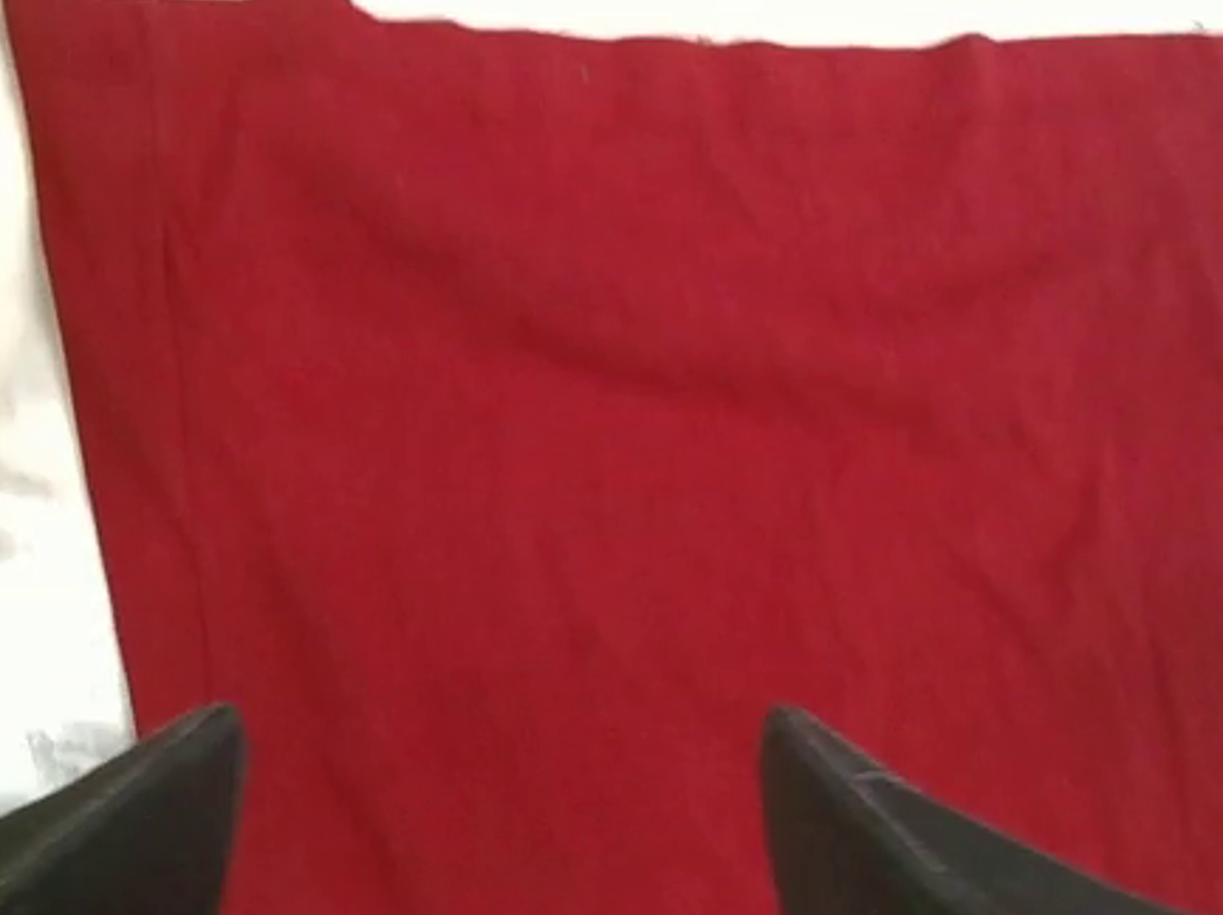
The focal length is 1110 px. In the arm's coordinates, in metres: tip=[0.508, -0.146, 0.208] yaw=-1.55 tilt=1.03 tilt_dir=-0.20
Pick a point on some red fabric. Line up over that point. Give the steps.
Red fabric: pixel (566, 405)
Going straight down, the gripper lands at: (308, 729)
Gap right in the picture ≈ 0.079 m
Gap up in the picture ≈ 0.102 m
Picture right, in the arm's axes = (cos(yaw), sin(yaw)) = (cos(-1.55), sin(-1.55)) = (0.021, -1.000)
Picture up, in the arm's axes = (-sin(yaw), cos(yaw)) = (1.000, 0.021)
Move = gap right × picture right + gap up × picture up = 0.079 × (0.021, -1.000) + 0.102 × (1.000, 0.021) = (0.104, -0.077) m
New position = tip + move = (0.508, -0.146) + (0.104, -0.077) = (0.612, -0.223) m
Distance to move = √(0.104² + (-0.077)²) = 0.129 m
Lined up before moving (within 0.02 m)? 0.129 ≥ 0.02, so no
